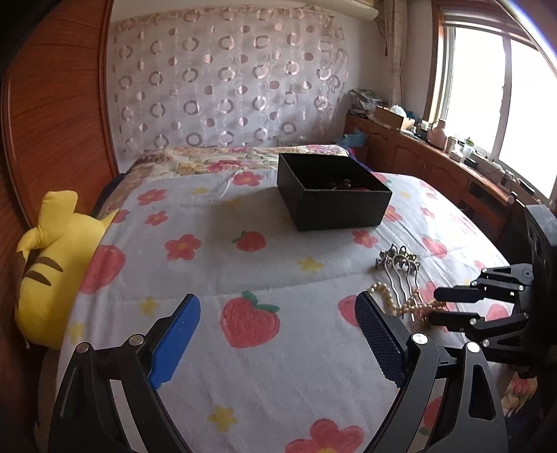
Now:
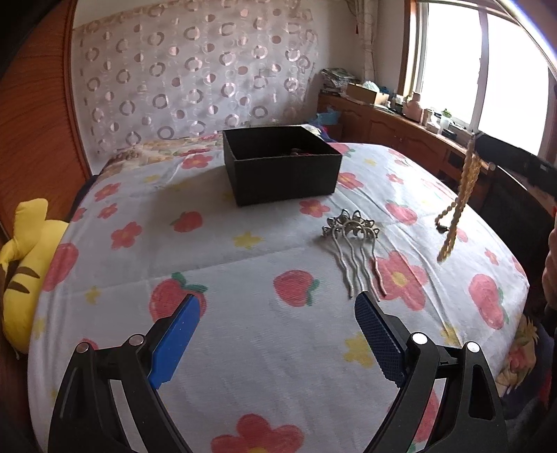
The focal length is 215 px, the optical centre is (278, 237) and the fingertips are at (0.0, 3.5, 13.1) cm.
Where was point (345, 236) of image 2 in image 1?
[394, 268]
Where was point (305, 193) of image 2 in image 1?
[356, 224]
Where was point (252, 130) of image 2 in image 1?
[307, 157]
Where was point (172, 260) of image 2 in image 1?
[239, 278]
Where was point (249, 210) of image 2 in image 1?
[308, 235]
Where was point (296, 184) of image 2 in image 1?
[352, 215]
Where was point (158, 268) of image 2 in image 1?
[225, 285]
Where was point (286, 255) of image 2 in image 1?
[345, 282]
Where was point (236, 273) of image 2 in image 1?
[303, 295]
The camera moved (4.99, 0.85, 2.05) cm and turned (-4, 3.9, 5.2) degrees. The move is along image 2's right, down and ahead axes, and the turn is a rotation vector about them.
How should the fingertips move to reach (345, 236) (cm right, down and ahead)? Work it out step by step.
Same point in image 1: (394, 268)
Lens distortion: too large to triangulate
Estimated depth ≈ 21.0 cm
Right of the camera ≈ 6.9 cm
Down from the camera ≈ -0.1 cm
From the fingertips = (right, down, depth) − fingertips = (6.9, -0.1, 21.0) − (0.0, 3.5, 13.1) = (6.9, -3.6, 7.9) cm
If I closed now, would that point be between the fingertips? no
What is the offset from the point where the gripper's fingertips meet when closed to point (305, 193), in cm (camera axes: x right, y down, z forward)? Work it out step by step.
Same point in image 1: (356, 224)
Lens distortion: too large to triangulate
Estimated depth ≈ 25.5 cm
Right of the camera = (x − centre x) × depth ÷ focal length = (305 − 278) × 25.5 ÷ 215 = 3.2 cm
Down from the camera = (y − centre y) × depth ÷ focal length = (193 − 237) × 25.5 ÷ 215 = -5.2 cm
From the fingertips = (right, down, depth) − fingertips = (3.2, -5.2, 25.5) − (0.0, 3.5, 13.1) = (3.2, -8.7, 12.4) cm
If I closed now, would that point be between the fingertips? no
